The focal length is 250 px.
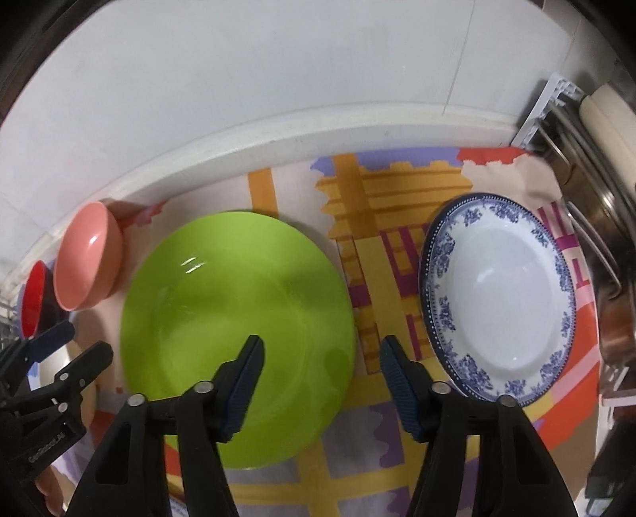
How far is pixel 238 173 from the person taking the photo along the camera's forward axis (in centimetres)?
22.4

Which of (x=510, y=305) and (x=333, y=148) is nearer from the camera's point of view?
(x=510, y=305)

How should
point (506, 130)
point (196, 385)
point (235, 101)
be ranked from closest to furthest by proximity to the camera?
1. point (196, 385)
2. point (235, 101)
3. point (506, 130)

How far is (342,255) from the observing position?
204mm

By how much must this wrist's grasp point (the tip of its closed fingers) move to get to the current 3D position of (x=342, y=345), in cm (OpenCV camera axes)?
(1.3, 1.3, 3.5)

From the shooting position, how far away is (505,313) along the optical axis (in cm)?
17.8

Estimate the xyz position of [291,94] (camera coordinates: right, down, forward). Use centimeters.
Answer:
(-2.7, -15.8, 17.3)

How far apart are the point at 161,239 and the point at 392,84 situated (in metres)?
0.278

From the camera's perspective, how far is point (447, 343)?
6.49 inches

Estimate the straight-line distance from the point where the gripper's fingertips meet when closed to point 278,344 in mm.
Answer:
62

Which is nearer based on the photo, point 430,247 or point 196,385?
point 196,385

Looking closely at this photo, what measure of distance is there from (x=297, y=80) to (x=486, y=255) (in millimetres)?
232

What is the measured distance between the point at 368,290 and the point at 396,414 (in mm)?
102

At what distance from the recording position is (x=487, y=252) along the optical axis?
0.196 meters

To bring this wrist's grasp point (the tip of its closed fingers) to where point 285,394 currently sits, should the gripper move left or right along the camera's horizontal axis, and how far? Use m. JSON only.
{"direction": "left", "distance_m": 0.028}

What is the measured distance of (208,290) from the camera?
192 mm

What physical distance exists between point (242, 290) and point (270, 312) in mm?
30

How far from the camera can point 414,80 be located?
0.557 ft

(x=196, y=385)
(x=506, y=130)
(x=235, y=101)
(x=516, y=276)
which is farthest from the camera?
(x=506, y=130)

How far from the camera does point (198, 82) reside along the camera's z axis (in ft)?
0.441

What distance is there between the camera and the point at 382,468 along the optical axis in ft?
0.476

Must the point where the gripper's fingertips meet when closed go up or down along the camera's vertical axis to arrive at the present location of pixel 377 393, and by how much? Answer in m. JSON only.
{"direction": "down", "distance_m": 0.054}

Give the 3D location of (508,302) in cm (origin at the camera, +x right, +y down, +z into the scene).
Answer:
(17.5, 2.7, 18.1)

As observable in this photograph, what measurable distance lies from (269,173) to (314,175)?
0.146 ft

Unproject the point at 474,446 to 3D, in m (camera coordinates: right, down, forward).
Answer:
(0.133, 0.150, 0.142)

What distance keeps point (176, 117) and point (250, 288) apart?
0.562 ft
